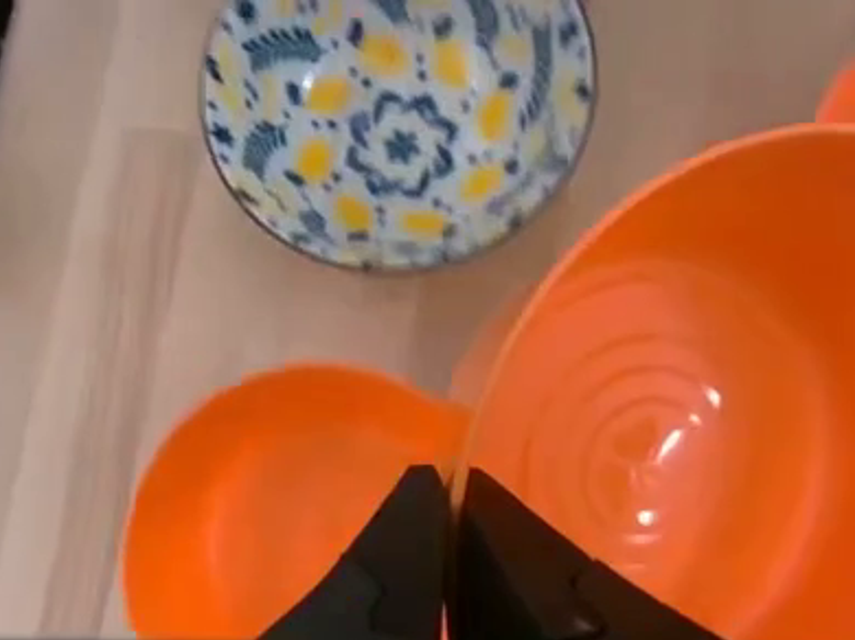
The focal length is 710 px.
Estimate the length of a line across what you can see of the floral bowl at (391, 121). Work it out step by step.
Actual size ≈ 11.8 cm
Edge pixels: (204, 135), (586, 135)
Apparent size = 586 − 204 = 382 px
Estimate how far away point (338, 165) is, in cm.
26.5
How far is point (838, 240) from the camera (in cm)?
12.4
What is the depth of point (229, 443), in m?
0.248
